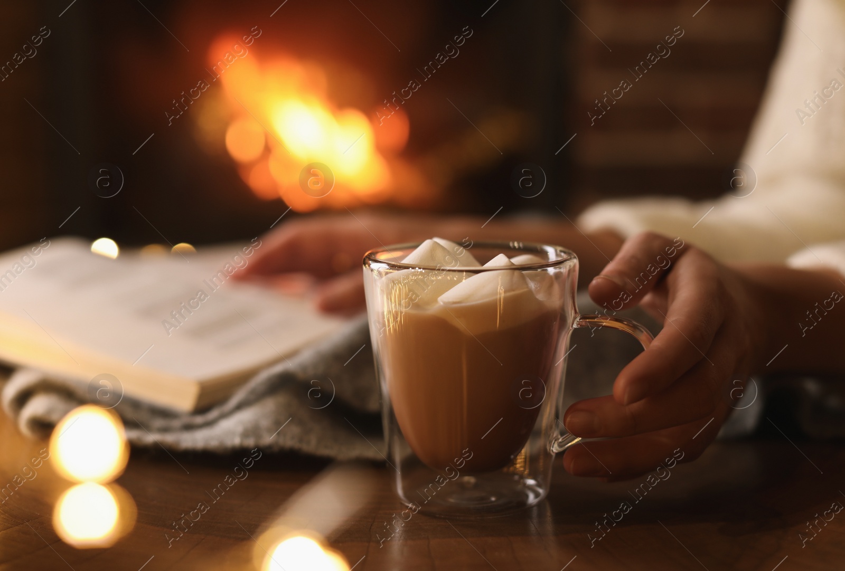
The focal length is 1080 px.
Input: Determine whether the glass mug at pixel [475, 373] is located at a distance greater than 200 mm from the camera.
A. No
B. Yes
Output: B.
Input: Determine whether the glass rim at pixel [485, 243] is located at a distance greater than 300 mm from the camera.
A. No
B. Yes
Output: B.
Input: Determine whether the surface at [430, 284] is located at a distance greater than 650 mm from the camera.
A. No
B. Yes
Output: A.
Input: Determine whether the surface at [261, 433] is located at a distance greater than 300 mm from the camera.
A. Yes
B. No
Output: A.
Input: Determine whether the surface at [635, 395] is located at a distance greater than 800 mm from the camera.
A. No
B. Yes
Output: A.
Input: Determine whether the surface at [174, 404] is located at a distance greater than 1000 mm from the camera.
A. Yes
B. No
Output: B.
